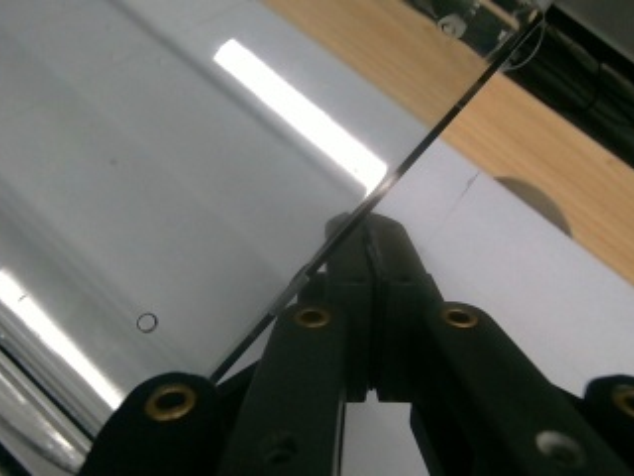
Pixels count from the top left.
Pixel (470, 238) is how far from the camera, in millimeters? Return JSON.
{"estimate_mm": 151}

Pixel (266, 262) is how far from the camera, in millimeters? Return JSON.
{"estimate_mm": 127}

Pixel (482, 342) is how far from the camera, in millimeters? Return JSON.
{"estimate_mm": 64}

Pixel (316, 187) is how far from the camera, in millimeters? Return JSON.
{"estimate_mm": 145}

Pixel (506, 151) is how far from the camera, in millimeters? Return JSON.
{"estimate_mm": 206}

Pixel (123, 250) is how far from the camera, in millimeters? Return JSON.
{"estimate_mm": 119}

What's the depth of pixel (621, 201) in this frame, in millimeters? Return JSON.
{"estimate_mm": 210}

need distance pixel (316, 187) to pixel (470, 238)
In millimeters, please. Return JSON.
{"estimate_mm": 57}

